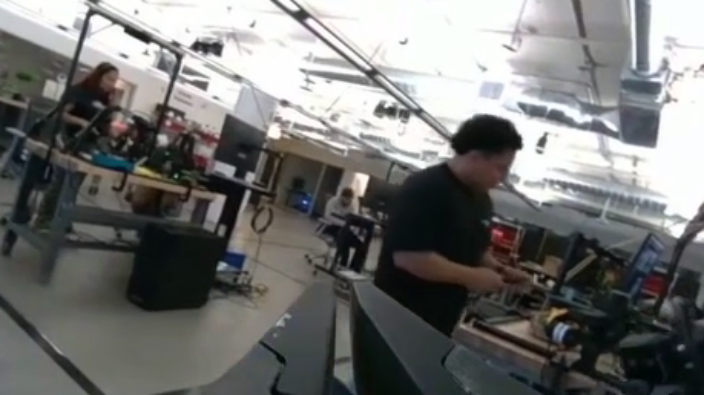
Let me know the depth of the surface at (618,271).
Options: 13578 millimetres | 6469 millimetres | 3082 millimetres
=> 3082 millimetres
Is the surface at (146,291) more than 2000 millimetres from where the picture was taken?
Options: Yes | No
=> Yes
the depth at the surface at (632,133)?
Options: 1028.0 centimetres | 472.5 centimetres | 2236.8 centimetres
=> 472.5 centimetres
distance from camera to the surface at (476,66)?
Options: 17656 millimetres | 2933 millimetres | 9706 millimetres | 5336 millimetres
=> 5336 millimetres
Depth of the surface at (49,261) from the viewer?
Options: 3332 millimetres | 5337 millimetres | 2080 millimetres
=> 3332 millimetres
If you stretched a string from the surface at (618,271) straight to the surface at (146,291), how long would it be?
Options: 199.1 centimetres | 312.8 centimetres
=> 312.8 centimetres
